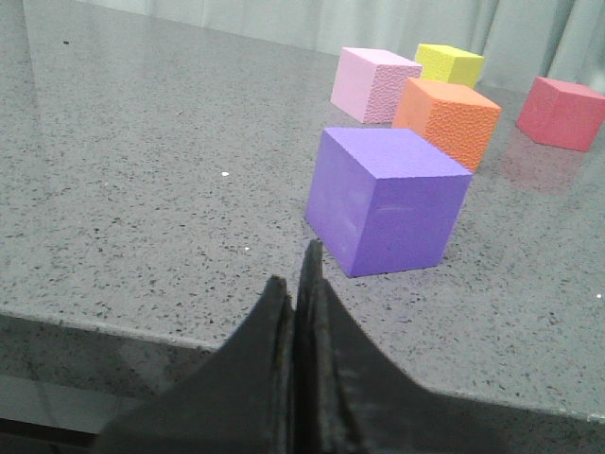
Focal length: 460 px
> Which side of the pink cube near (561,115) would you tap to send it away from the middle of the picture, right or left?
left
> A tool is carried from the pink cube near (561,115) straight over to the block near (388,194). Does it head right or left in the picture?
left
